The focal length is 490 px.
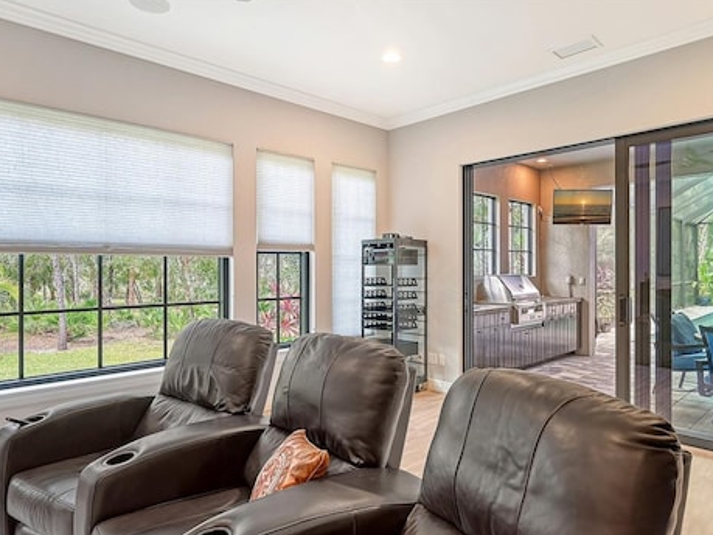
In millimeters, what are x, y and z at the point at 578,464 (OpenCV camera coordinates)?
(481, 424, 1036)

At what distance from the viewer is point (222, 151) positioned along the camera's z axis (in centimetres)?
426

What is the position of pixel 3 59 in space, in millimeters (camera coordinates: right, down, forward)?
(-2219, -1310, 3218)

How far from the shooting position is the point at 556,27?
3291 millimetres

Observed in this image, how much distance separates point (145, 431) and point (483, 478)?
191 centimetres

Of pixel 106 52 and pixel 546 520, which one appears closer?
pixel 546 520

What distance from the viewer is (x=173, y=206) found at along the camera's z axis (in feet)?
12.9

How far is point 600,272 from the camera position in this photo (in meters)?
8.21

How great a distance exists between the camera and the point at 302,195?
481 cm

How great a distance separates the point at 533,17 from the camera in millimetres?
3176

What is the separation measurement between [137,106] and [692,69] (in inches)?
158

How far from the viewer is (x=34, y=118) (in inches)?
131

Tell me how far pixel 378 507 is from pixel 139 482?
95cm

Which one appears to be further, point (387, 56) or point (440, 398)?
point (440, 398)

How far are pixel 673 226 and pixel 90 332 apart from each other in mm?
4334

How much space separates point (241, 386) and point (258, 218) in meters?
2.36

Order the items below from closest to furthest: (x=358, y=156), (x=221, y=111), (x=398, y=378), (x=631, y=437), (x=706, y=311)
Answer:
1. (x=631, y=437)
2. (x=398, y=378)
3. (x=706, y=311)
4. (x=221, y=111)
5. (x=358, y=156)

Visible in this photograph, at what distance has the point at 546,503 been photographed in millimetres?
1059

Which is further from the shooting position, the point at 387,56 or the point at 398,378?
the point at 387,56

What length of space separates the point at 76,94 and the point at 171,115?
2.16 feet

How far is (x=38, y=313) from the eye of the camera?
3471mm

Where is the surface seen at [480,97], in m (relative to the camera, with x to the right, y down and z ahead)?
(1.19, -1.62, 4.62)

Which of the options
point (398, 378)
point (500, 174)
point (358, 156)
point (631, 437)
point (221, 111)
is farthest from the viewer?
point (500, 174)
